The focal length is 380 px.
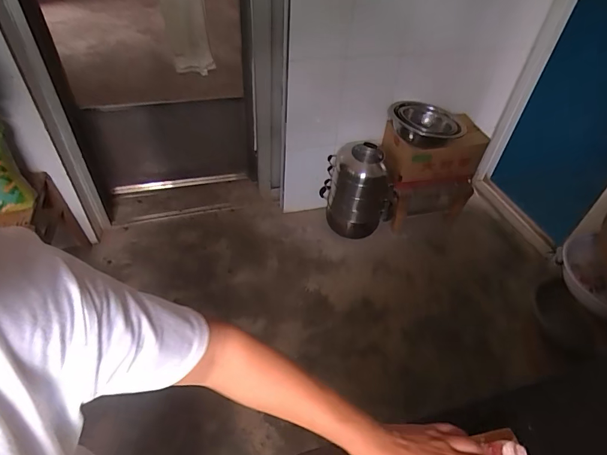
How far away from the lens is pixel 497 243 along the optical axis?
1.814 metres

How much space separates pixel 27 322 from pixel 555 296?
1668mm

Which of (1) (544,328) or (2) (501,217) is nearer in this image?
(1) (544,328)

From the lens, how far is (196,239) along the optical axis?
5.819 feet

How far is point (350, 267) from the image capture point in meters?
1.772

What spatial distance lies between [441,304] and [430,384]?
1.142 feet

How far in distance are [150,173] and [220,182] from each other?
343 millimetres

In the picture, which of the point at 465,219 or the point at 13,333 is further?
the point at 465,219

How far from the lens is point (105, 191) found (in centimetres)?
181.6

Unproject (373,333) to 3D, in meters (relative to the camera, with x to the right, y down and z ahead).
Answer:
(0.290, 0.443, 1.590)

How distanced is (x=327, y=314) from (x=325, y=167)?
2.252 ft

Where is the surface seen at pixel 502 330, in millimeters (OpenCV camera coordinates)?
(777, 403, 1488)

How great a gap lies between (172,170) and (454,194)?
56.80 inches

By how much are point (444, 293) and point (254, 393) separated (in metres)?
1.430

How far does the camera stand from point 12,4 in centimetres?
104.7

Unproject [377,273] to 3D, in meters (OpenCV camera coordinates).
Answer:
(0.340, 0.211, 1.758)

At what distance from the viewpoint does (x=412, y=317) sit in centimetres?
163.3

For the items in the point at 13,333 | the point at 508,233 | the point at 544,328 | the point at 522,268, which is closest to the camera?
the point at 13,333

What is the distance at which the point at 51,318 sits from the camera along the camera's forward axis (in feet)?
0.706

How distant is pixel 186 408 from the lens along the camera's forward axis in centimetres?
125.1

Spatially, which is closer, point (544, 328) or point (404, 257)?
point (544, 328)

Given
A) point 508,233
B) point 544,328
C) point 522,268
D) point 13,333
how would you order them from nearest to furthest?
point 13,333
point 544,328
point 522,268
point 508,233

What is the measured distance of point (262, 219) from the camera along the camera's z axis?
1910 mm
